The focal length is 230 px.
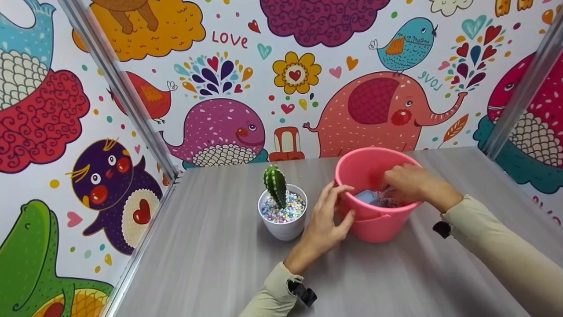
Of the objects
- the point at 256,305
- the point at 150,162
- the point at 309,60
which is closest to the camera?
the point at 256,305

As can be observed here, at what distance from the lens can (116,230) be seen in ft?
2.176

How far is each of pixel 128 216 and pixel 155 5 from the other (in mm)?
604

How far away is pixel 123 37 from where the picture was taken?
626 mm

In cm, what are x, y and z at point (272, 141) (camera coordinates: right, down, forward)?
(-3.5, -4.7, 84.1)

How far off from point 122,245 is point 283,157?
583 mm

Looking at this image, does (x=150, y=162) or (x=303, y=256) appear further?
(x=150, y=162)

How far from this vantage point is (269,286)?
44.4 cm

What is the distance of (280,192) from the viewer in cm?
54.7

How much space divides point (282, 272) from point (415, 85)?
0.648 meters

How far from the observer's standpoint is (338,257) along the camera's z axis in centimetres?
58.4

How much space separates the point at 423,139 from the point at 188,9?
84.8 centimetres

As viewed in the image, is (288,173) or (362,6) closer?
(362,6)

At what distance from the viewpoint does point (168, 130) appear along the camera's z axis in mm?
825

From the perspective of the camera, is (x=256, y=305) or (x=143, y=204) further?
(x=143, y=204)

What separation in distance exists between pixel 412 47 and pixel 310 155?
46.2 cm

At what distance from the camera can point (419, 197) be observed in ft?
1.518

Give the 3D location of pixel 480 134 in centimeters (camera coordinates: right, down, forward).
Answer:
(69.6, -7.0, 80.3)

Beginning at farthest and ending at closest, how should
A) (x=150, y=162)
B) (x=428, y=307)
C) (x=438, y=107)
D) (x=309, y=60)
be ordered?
(x=150, y=162) > (x=438, y=107) > (x=309, y=60) > (x=428, y=307)

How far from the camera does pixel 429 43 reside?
0.625 m

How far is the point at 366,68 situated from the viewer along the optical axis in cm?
67.3

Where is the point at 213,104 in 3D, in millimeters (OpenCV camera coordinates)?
(-224, -164, 754)

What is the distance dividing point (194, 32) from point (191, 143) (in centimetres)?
38.7
